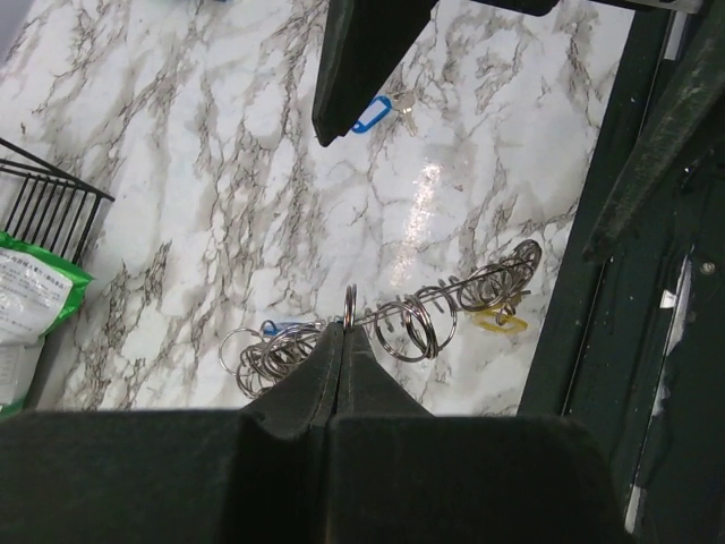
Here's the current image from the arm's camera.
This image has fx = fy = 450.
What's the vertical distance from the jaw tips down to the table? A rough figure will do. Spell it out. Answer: two hundred sixty-two millimetres
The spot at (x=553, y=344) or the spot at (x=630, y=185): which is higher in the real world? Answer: the spot at (x=630, y=185)
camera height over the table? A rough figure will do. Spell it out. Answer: four hundred nine millimetres
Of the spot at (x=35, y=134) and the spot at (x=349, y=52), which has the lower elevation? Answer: the spot at (x=35, y=134)
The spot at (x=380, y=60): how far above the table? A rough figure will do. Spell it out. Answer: two hundred ninety-one millimetres
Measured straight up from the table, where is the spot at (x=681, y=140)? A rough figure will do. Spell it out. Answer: three hundred nineteen millimetres
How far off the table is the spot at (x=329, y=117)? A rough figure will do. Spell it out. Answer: two hundred ninety-seven millimetres
